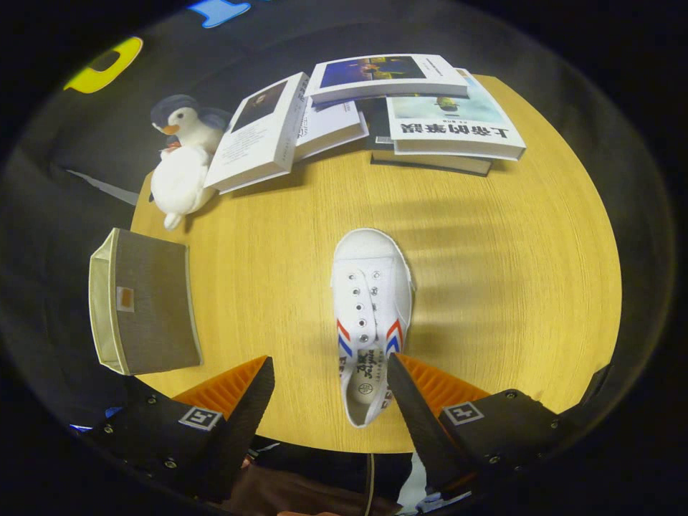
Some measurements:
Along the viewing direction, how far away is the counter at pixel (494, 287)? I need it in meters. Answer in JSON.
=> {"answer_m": 0.24}
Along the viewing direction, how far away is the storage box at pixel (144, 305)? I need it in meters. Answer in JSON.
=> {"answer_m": 0.27}
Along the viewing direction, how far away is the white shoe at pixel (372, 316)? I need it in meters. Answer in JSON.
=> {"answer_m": 0.23}
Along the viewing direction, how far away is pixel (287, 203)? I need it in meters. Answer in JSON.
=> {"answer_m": 0.35}
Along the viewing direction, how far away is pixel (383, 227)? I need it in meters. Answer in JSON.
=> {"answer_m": 0.30}
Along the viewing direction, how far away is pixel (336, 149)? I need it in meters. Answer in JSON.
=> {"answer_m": 0.35}
